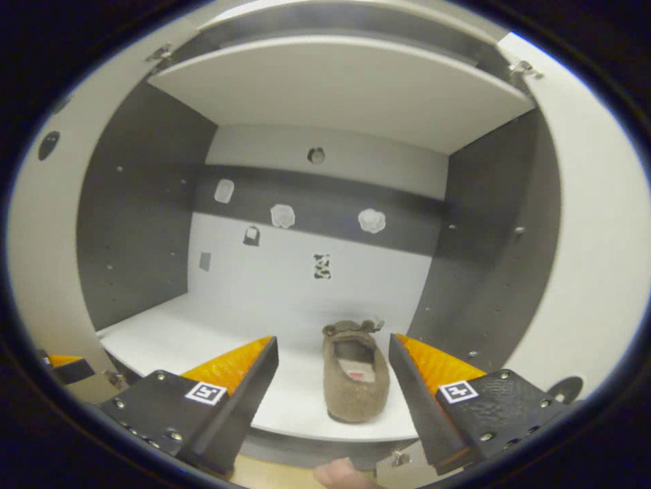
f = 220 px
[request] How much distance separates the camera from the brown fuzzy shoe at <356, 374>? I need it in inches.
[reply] Estimated at 7.0 in.
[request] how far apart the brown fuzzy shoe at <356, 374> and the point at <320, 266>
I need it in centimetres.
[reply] Around 23.6 cm.
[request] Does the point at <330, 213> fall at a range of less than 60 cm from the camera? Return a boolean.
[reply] true
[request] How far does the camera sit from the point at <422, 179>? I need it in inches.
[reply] About 13.9 in from the camera.
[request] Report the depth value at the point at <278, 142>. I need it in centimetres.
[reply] Approximately 37.0 cm.
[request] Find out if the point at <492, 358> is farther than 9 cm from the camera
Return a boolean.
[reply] true
